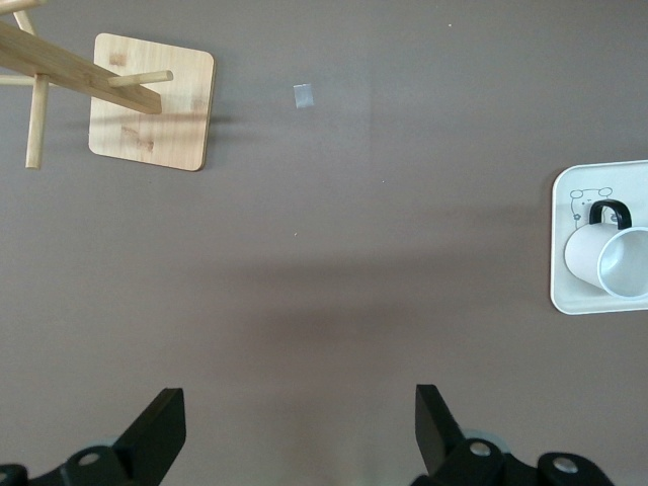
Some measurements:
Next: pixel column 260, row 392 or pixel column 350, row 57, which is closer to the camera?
pixel column 350, row 57

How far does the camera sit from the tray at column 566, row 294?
about 0.576 m

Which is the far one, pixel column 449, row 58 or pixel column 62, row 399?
pixel column 62, row 399

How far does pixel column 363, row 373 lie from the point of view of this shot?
about 0.600 m

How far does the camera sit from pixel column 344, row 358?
about 0.597 m

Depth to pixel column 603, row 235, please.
about 0.509 m

